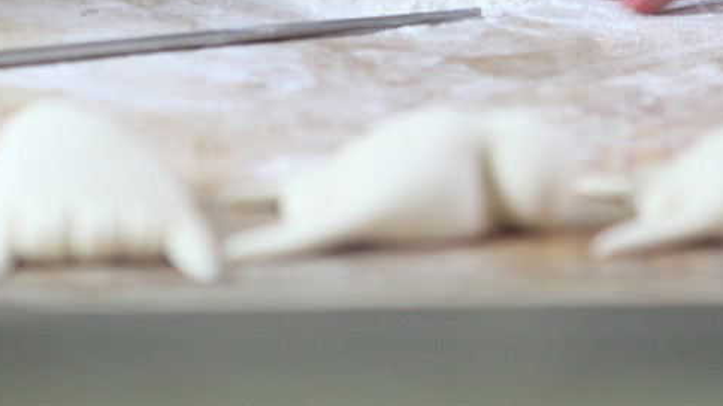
### What's your best estimate of how long the white dough piece seen at column 417, row 185 is?
About 3.9 inches.

### Who's closer to the camera, the white dough piece seen at column 417, row 185 or the thin metal rod?
The white dough piece.

